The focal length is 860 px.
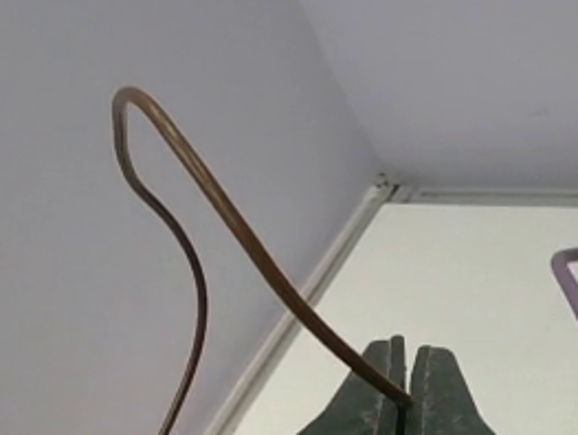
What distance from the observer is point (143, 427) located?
877mm

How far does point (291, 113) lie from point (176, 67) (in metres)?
0.17

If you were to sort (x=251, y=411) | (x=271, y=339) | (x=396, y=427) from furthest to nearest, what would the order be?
(x=271, y=339), (x=251, y=411), (x=396, y=427)

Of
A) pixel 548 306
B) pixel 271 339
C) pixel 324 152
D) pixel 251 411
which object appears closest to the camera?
pixel 548 306

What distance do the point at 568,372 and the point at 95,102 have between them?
19.43 inches

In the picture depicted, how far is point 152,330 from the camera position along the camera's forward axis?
882mm

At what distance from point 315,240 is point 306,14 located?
0.875ft

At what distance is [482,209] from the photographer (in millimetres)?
987

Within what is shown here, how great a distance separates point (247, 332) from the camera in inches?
38.44

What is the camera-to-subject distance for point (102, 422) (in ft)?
2.76

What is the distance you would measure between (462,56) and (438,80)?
0.05m

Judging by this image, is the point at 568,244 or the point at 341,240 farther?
the point at 341,240

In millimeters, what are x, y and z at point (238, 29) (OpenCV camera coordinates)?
(-50, -198, 949)

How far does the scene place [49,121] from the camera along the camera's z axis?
2.592ft

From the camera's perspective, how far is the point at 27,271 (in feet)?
2.56

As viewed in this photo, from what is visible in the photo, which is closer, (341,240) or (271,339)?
(271,339)

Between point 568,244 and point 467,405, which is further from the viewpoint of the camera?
point 568,244

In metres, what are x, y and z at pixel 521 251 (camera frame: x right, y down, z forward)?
(0.251, 0.036, 0.902)

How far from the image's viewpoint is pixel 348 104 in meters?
1.09

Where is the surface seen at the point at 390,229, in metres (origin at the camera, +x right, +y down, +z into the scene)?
(0.123, 0.015, 1.038)

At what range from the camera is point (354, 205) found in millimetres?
1114

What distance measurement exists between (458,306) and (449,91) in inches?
10.33

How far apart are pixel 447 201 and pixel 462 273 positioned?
0.518 feet
